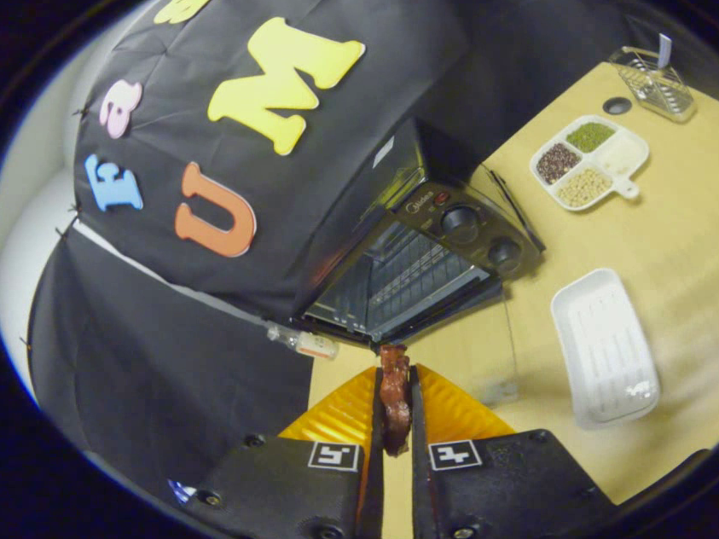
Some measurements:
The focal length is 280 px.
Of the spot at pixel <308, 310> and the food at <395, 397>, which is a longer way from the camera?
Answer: spot at pixel <308, 310>
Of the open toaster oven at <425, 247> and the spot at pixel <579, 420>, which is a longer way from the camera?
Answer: open toaster oven at <425, 247>
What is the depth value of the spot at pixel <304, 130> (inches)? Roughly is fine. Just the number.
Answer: 21
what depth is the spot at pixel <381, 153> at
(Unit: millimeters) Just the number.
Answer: 386
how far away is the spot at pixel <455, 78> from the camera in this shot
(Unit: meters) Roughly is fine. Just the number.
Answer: 0.40
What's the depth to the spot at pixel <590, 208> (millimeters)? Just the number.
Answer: 231
